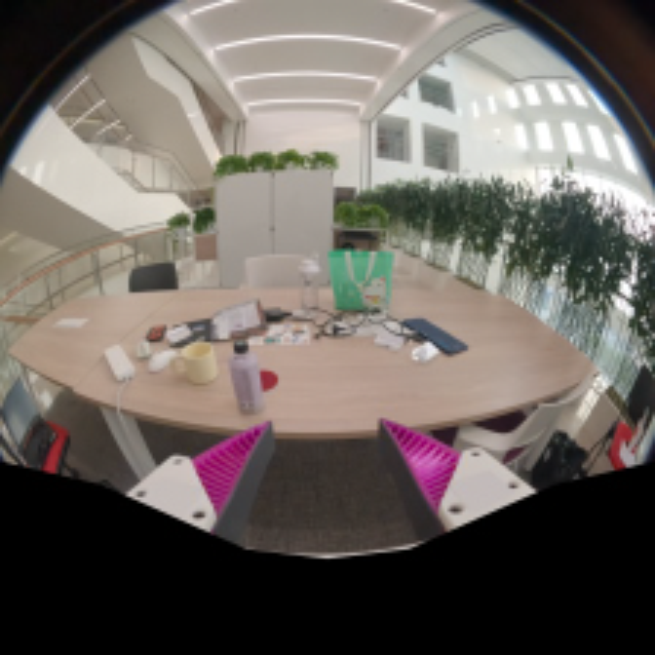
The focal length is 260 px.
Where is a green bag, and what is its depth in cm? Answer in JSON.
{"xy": [361, 279], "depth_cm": 105.8}
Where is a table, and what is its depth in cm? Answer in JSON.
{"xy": [440, 375], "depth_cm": 69.2}
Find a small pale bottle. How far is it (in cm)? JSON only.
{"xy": [244, 366], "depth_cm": 48.7}
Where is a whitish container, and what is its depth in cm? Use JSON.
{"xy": [200, 361], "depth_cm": 59.1}
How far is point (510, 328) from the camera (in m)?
1.017
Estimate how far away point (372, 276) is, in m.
1.047
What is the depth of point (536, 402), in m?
0.549
